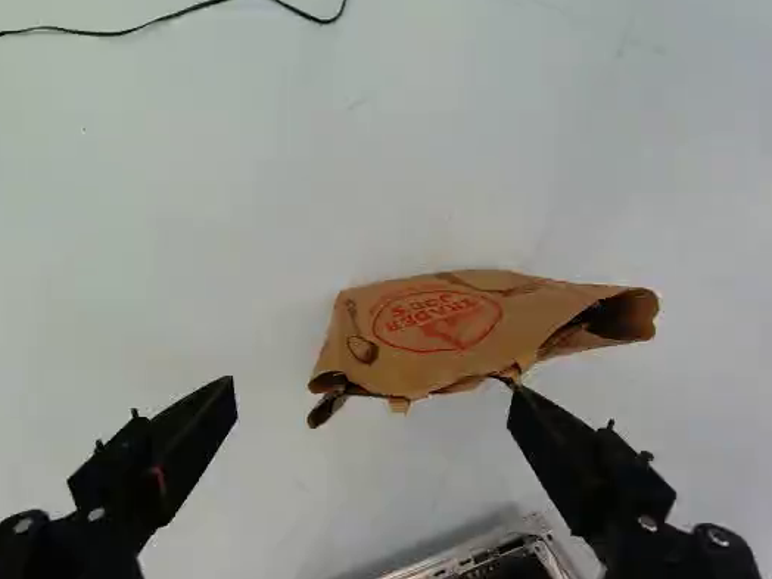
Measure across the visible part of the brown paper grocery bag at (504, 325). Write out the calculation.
Real size ≈ 34.1 cm
Edges: (318, 359), (655, 298)
Apparent size = √((655 - 318)² + (359 - 298)²) = 342 px
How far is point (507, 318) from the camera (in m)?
0.447
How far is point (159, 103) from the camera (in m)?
0.688
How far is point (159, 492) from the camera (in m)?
0.119
